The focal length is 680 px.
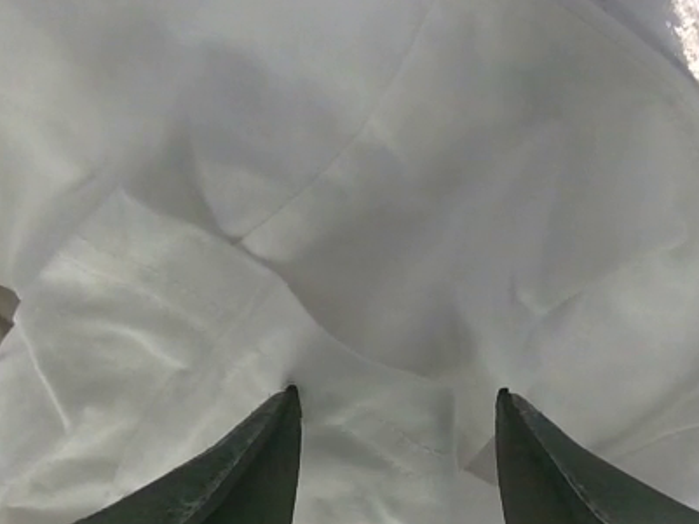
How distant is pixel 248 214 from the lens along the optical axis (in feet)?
0.552

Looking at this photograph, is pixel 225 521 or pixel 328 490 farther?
pixel 328 490

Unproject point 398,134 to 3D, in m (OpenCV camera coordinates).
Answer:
(0.012, -0.029, 0.160)

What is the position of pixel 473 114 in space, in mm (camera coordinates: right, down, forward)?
(28, -33, 155)

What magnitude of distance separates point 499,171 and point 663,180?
3.7 cm

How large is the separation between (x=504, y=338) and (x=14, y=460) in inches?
4.78

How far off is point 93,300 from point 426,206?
3.16 inches

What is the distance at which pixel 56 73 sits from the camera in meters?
0.159

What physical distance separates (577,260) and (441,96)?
5.1cm

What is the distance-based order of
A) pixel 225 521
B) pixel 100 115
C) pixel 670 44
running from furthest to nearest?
1. pixel 100 115
2. pixel 670 44
3. pixel 225 521

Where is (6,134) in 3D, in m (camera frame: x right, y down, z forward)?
(-0.078, -0.029, 0.164)

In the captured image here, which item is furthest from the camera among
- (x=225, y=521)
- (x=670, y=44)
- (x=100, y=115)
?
(x=100, y=115)

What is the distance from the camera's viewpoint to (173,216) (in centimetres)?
16.3

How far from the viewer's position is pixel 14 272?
174 mm

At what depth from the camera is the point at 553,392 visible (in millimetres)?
178

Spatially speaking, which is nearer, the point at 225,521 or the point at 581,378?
the point at 225,521

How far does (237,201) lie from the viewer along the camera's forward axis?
6.59 inches

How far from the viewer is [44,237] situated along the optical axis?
16.9 cm

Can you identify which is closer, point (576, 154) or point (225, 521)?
point (225, 521)

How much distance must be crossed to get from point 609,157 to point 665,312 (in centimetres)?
4.2

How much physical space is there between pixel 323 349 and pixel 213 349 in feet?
0.086

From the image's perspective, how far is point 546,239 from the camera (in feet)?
0.529

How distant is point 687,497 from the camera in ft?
0.556
